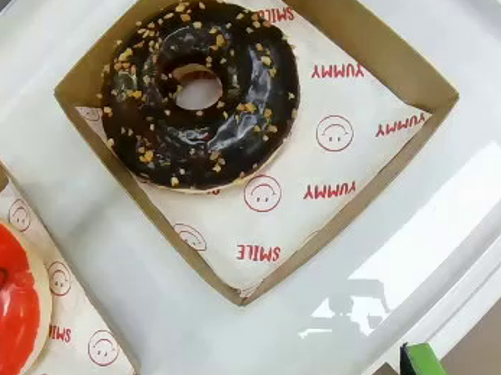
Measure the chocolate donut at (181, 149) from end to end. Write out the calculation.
Real size ≈ 9.0 cm
Edge pixels: (100, 95), (298, 95)
Apparent size = 298 - 100 = 198 px
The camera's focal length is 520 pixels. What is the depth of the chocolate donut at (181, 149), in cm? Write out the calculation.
Depth = focal length · real size / apparent size = 520 · 9.0 / 198 = 23.6 cm
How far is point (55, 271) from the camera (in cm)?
25.5
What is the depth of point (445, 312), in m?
0.202
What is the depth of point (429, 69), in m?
0.211
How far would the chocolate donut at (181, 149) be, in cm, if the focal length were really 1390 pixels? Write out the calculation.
Depth = focal length · real size / apparent size = 1390 · 9.0 / 198 = 63.2 cm
